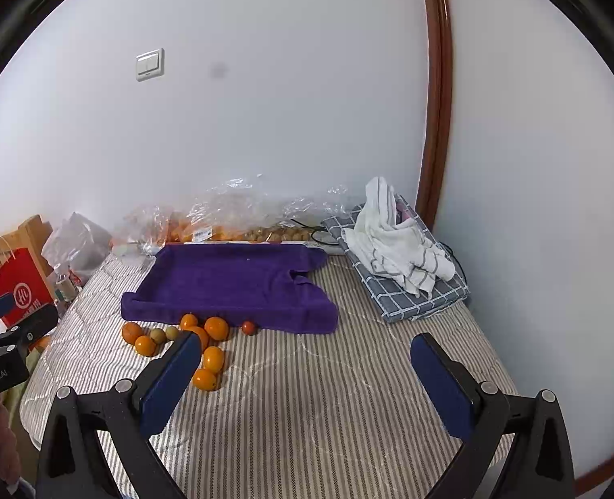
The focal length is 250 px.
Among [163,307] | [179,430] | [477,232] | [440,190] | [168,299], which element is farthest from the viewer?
[440,190]

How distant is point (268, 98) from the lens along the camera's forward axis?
54.6 centimetres

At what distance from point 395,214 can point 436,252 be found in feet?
0.422

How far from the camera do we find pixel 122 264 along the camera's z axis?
52.8cm

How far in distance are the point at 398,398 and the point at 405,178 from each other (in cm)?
61.1

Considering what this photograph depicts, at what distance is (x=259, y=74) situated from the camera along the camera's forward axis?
508 millimetres

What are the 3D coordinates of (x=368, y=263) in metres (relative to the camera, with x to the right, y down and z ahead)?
(0.121, 0.028, 0.478)

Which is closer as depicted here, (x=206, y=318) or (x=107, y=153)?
(x=206, y=318)

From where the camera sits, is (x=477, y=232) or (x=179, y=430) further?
(x=477, y=232)

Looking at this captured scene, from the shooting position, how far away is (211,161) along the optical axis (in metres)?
0.609

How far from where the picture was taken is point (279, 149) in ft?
2.026

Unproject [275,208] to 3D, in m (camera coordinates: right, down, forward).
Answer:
(-0.078, -0.101, 0.604)

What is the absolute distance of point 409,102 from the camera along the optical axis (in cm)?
57.4

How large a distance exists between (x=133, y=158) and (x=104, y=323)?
0.475m

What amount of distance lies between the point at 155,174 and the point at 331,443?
0.747m

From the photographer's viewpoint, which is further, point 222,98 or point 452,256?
point 452,256

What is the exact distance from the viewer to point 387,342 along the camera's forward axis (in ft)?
1.217

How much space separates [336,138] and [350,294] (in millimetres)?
411

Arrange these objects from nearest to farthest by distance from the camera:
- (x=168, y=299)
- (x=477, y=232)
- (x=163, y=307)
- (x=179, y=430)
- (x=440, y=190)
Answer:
(x=179, y=430) < (x=163, y=307) < (x=168, y=299) < (x=477, y=232) < (x=440, y=190)

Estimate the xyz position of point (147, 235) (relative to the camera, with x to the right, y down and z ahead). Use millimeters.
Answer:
(-419, -42, 556)

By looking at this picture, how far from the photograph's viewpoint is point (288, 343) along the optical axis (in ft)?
1.213

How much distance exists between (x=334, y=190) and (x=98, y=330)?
0.621m

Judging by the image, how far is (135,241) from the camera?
547 mm
